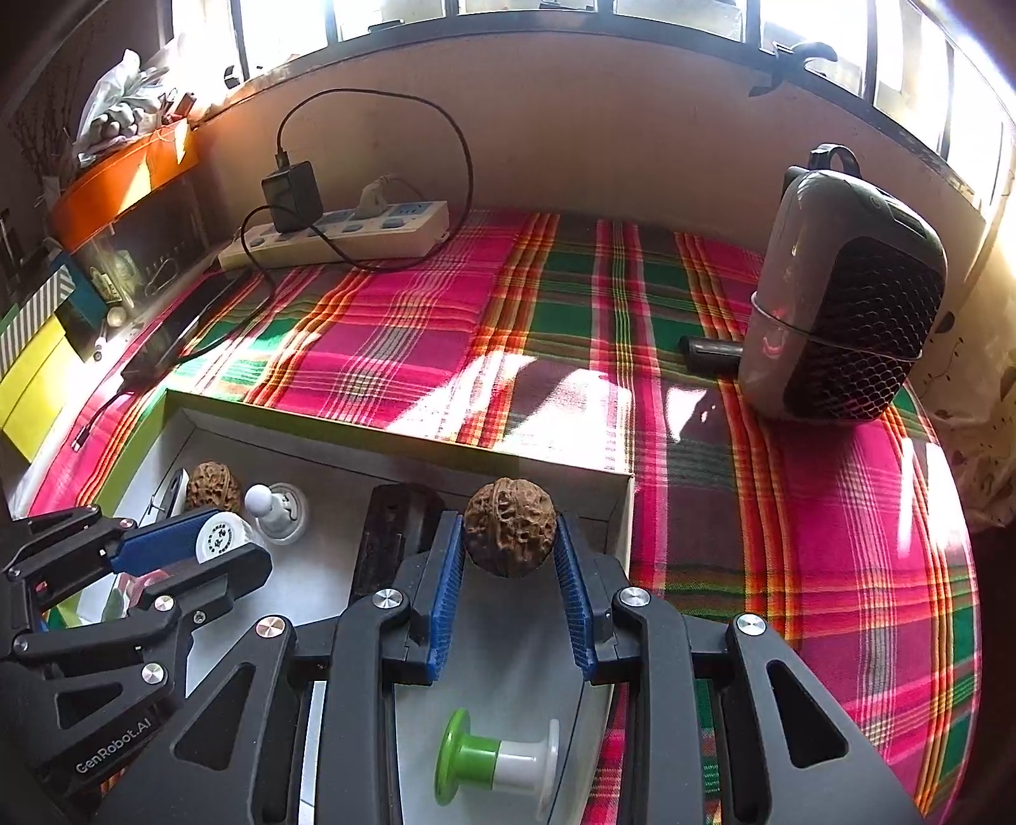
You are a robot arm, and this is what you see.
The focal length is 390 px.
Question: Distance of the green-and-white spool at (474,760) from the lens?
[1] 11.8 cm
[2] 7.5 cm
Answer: 2

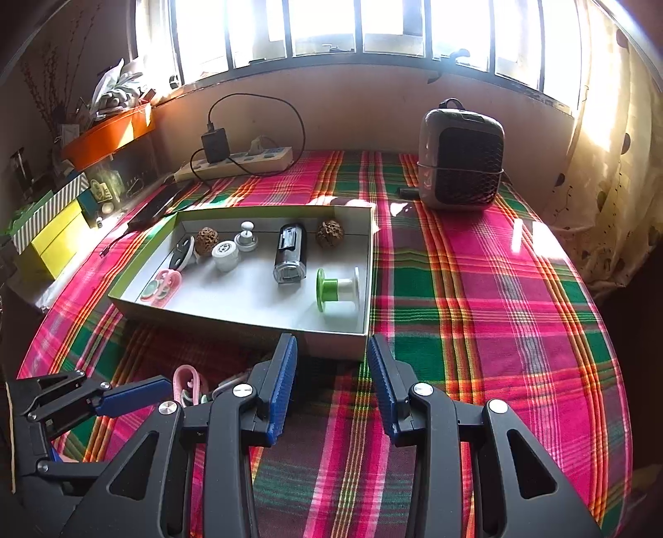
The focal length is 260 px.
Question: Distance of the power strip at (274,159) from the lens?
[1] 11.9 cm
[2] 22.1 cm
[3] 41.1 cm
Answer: 3

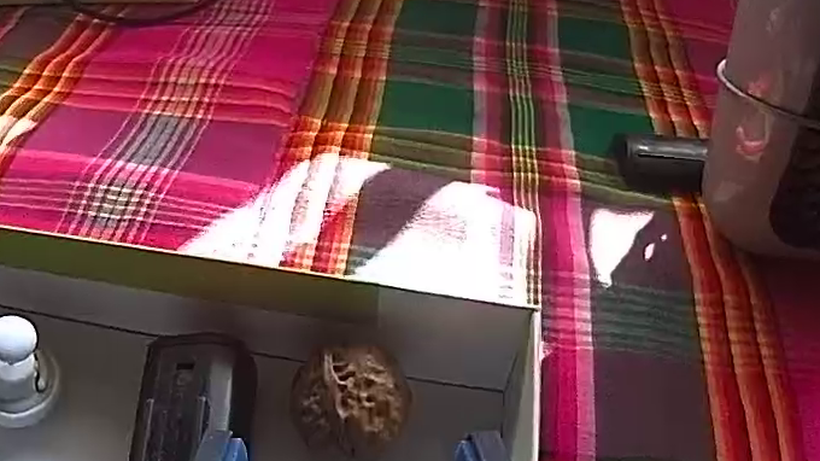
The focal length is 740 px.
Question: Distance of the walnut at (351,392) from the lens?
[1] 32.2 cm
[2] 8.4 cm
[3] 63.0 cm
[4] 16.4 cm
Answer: 4

